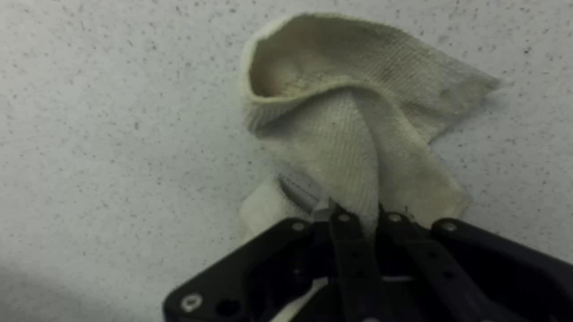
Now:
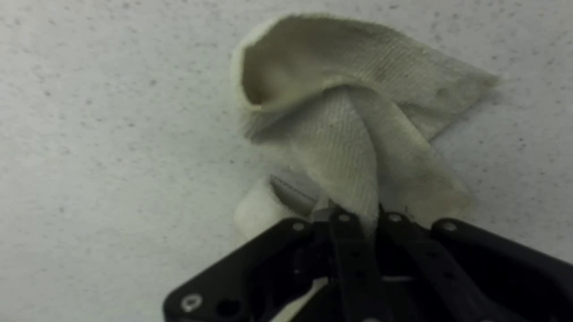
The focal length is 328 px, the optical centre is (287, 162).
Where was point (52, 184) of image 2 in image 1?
[132, 92]
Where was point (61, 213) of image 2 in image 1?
[136, 131]
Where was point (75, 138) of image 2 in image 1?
[169, 30]
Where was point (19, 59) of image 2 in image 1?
out of view
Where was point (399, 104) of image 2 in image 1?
moved
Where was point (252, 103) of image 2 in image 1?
moved
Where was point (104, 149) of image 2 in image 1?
[200, 45]
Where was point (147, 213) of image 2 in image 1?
[235, 132]
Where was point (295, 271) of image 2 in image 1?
on the gripper
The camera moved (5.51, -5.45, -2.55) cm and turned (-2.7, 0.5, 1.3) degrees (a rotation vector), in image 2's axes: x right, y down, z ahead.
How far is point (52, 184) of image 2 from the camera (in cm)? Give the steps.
Match in image 1: (132, 92)
Lens distortion: small
Corrected for the turn = (132, 92) rotated by (2.7, -0.5, -1.3) degrees = (125, 79)
Shift in y = 79 − 184 = -105 px
Pixels from centre = 79 − 162 = -83 px
Depth = (focal length × move down − pixels from centre × move ahead) ÷ shift = (328 × (-5.45) − (-83) × (-2.55)) ÷ (-105) = (-1787.6 − 211.65) ÷ (-105) = -1999.25 ÷ (-105) = 19.0 cm
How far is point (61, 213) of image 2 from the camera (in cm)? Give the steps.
Match in image 1: (136, 131)
Lens distortion: small
Corrected for the turn = (136, 131) rotated by (2.7, -0.5, -1.3) degrees = (131, 119)
Shift in y = 119 − 213 = -94 px
Pixels from centre = 119 − 162 = -43 px
Depth = (focal length × move down − pixels from centre × move ahead) ÷ shift = (328 × (-5.45) − (-43) × (-2.55)) ÷ (-94) = (-1787.6 − 109.65) ÷ (-94) = -1897.25 ÷ (-94) = 20.2 cm
